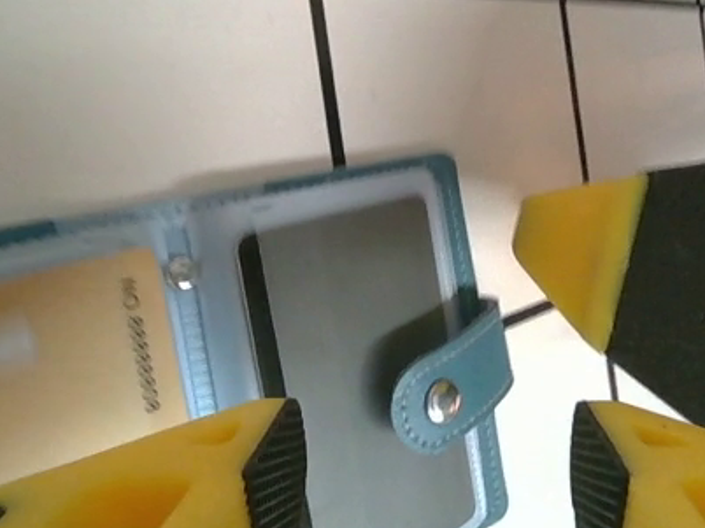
In this image, the tan card at x=4, y=381 sits on the gripper's left.
Measured along the approach axis, the fingertips are short of the tan card at x=4, y=381 by 0.021 m.
